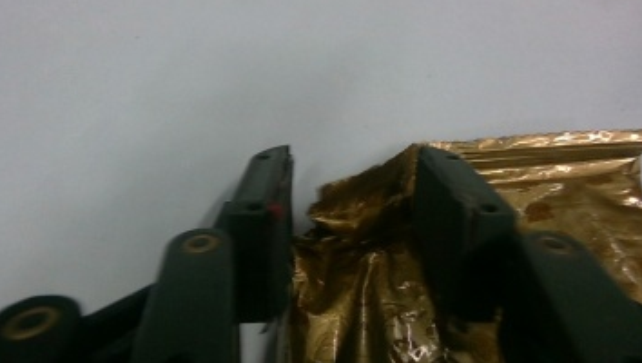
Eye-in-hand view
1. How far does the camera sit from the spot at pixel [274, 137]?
Around 12.0 centimetres
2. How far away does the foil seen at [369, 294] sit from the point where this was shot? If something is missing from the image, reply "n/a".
Around 8.0 centimetres
